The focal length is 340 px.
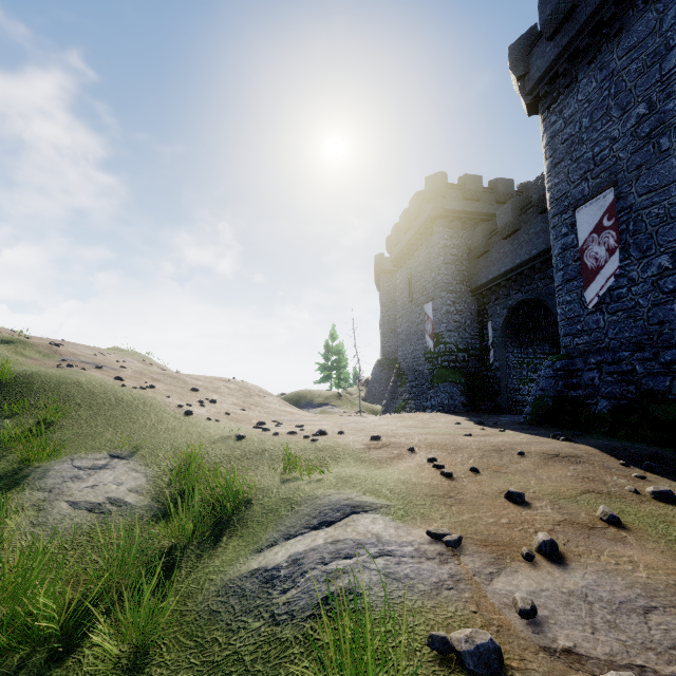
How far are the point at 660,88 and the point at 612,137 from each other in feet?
5.28

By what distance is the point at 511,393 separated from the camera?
21.0m

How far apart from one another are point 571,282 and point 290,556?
13837mm

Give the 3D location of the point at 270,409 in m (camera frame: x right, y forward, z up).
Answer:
(-3.11, 15.66, -3.30)

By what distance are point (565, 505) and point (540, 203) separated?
1692cm

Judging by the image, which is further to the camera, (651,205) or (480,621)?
(651,205)

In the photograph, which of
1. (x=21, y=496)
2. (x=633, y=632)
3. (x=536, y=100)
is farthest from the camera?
(x=536, y=100)

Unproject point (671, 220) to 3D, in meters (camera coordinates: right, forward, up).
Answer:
(9.46, 9.59, 3.34)

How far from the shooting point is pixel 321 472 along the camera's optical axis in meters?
6.76

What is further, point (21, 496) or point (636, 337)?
point (636, 337)

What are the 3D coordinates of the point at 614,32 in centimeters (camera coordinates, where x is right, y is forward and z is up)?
(927, 1134, 1026)

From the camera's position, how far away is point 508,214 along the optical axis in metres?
19.5

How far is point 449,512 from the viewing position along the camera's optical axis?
4.63 metres

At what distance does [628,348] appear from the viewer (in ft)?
34.7

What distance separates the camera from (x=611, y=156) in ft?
37.7

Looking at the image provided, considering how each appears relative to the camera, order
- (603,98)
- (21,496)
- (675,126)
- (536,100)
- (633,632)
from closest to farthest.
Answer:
1. (633,632)
2. (21,496)
3. (675,126)
4. (603,98)
5. (536,100)

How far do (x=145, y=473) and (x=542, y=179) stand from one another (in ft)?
67.1

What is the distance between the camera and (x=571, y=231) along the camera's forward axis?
12984 millimetres

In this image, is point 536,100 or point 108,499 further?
point 536,100

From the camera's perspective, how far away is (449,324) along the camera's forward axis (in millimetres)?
23781

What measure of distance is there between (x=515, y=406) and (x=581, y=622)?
66.5 ft

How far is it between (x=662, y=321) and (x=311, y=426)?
10988mm

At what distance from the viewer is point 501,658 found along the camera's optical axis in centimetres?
243
